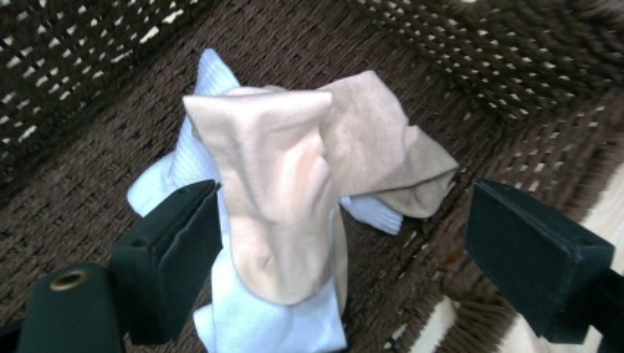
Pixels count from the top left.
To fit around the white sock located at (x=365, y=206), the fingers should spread 1.9 cm.
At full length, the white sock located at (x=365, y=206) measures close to 4.5 cm.
